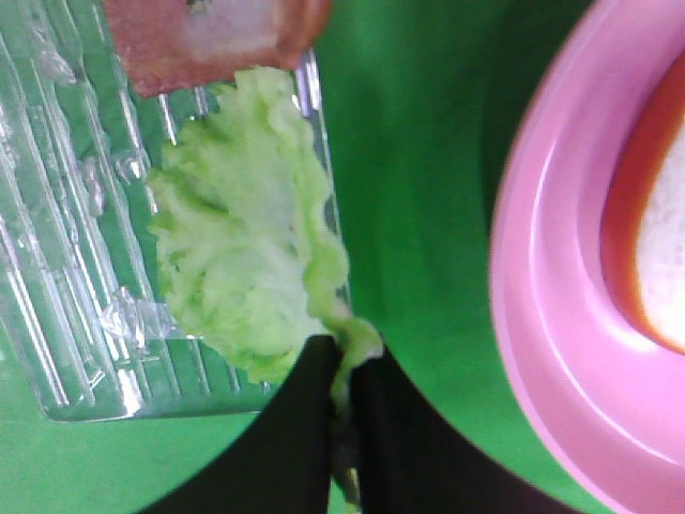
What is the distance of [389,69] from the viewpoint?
0.485ft

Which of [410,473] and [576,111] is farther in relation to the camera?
[576,111]

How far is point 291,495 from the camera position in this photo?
0.062m

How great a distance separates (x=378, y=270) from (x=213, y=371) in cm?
6.9

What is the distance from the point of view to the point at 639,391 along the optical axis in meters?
0.168

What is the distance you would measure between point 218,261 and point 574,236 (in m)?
0.104

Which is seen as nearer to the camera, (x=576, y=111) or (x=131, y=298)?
(x=576, y=111)

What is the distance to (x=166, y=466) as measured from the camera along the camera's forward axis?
20.1 cm

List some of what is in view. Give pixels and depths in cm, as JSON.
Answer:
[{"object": "pink-red strip", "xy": [204, 42], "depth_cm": 14.6}, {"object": "pale green lettuce", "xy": [241, 241], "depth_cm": 15.1}]

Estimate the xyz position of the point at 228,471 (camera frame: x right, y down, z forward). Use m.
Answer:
(-0.014, 0.030, 0.068)

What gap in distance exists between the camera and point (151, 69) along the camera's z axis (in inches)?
5.84

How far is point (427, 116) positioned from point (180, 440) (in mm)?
145

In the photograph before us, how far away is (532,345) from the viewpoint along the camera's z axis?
15.1 centimetres

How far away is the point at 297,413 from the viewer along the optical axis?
0.275ft

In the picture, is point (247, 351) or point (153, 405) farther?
point (153, 405)

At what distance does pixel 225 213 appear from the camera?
0.150m

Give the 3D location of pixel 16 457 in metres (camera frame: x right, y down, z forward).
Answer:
(-0.124, 0.086, 0.204)

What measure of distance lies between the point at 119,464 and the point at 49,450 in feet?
0.088
